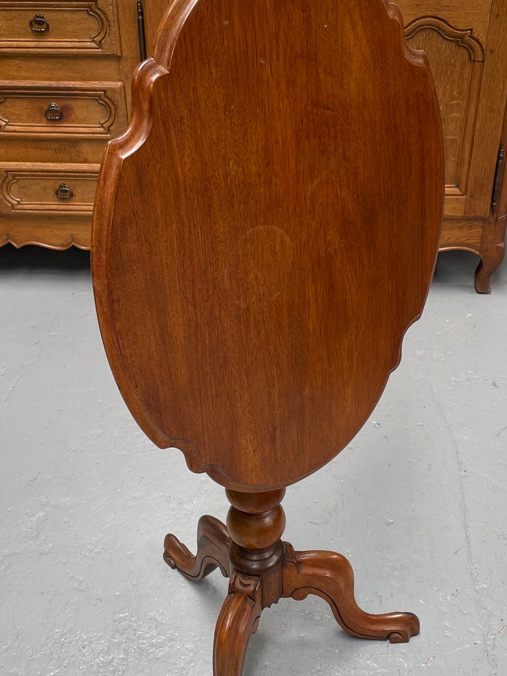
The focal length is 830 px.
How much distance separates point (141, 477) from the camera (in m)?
2.04

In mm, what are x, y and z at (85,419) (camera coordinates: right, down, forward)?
(-450, 218, 2231)

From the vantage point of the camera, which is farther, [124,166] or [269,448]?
[269,448]

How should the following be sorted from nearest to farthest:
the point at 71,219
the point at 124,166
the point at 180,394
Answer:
the point at 124,166 < the point at 180,394 < the point at 71,219

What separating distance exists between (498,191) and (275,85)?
1.85 metres

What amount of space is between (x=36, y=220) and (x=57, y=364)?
61 cm

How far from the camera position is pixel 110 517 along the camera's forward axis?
1.93 m

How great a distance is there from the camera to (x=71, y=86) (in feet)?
8.42

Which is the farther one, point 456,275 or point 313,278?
point 456,275

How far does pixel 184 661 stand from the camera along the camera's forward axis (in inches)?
62.7

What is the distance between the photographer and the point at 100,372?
242 cm

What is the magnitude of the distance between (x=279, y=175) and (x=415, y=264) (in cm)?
34

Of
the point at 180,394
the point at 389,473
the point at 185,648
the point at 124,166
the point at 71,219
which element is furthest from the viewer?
the point at 71,219

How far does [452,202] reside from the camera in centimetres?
268

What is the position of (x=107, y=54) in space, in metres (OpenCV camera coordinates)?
(-0.44, -0.86, 2.51)

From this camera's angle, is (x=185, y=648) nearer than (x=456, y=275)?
Yes

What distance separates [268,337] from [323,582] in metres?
0.60

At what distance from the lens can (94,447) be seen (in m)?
2.13

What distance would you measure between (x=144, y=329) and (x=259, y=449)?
29 cm

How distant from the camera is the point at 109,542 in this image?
73.3 inches

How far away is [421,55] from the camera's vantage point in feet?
3.87

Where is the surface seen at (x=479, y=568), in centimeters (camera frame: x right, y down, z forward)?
(48, 49, 178)

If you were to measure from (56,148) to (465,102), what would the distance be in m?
1.31
